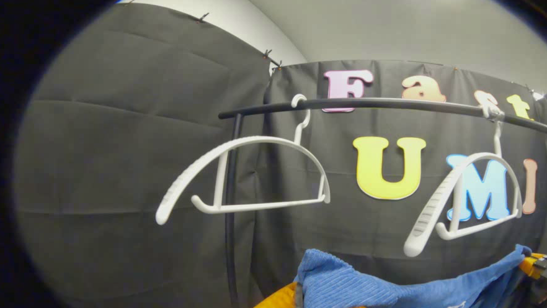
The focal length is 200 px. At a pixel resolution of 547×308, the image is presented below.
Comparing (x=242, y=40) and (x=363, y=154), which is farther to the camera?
(x=242, y=40)

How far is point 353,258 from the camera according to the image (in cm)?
67.0

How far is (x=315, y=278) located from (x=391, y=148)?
0.862 metres

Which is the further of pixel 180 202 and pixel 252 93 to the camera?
pixel 252 93

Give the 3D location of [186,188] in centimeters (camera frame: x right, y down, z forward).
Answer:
(-37.6, 15.4, 78.4)

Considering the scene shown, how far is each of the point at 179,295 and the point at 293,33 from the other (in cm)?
321.3

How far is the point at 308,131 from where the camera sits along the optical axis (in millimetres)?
1027

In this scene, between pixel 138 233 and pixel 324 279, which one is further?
pixel 138 233

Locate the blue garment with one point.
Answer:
[401,302]

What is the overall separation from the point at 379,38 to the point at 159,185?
2.885 metres

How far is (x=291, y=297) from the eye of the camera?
0.306 feet

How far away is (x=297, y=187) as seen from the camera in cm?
93.8

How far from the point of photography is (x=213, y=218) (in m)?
0.848

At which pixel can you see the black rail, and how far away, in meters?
(401, 104), 0.236 meters

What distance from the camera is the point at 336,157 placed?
2.977 ft

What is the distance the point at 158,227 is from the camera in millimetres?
646

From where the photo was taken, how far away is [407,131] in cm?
77.2

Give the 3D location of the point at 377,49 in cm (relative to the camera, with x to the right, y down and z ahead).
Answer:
(135.5, -176.0, 215.9)

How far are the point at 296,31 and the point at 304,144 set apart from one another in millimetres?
2289
